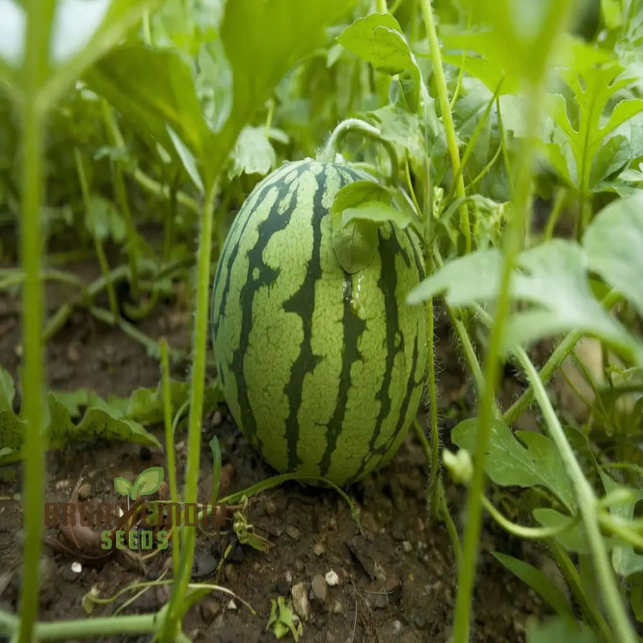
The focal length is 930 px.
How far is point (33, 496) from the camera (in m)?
0.397
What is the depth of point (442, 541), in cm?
63.2
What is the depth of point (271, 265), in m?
0.558
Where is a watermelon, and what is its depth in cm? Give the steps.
Location: (317, 331)
Edges: (286, 164), (345, 483)
Apparent size = √((345 - 286)² + (483 - 164)²) = 324 px
Actual size ≈ 19.7 cm
Distance = focal length × actual size / apparent size = 930 × 19.7 / 324 = 56.5 cm
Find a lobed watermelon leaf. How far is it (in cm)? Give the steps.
Location: (519, 459)
Edges: (454, 427), (573, 494)
Apparent size = √((573 - 454)² + (494 - 427)²) = 137 px
Actual size ≈ 7.6 cm
Distance = focal length × actual size / apparent size = 930 × 7.6 / 137 = 51.6 cm
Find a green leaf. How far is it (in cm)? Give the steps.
Location: (532, 287)
Edges: (430, 275), (642, 348)
Apparent size = √((642 - 430)² + (348 - 275)²) = 224 px
Actual size ≈ 9.5 cm
Distance = focal length × actual size / apparent size = 930 × 9.5 / 224 = 39.4 cm
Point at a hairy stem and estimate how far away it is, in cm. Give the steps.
Location: (195, 411)
Edges: (166, 639), (215, 182)
Apparent size = √((215 - 166)² + (639 - 182)²) = 460 px
Actual size ≈ 21.6 cm
Distance = focal length × actual size / apparent size = 930 × 21.6 / 460 = 43.7 cm
